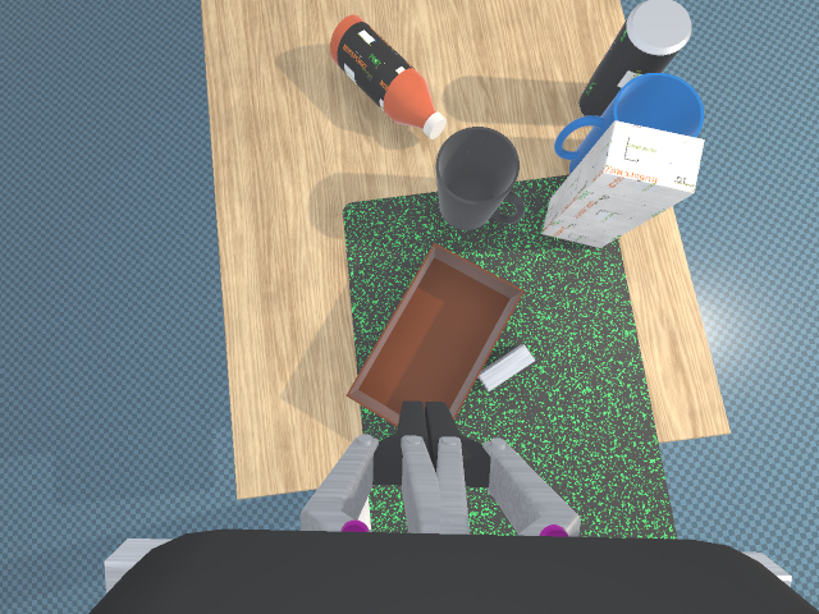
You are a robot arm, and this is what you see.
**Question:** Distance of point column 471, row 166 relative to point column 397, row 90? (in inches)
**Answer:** 5 inches

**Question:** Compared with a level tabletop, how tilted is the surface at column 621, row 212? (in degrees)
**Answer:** 90°

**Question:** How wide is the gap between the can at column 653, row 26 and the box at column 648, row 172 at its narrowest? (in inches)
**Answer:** 5 inches

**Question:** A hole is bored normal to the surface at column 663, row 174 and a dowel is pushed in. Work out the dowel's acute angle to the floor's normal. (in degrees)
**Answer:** 0°

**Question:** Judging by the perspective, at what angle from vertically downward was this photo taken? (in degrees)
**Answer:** 8°

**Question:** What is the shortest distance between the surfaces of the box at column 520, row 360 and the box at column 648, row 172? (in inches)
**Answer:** 6 inches

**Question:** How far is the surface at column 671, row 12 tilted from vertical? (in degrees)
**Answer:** 90°

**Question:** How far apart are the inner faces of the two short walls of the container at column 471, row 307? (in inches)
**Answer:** 8 inches

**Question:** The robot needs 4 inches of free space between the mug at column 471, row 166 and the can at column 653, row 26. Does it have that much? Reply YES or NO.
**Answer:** YES

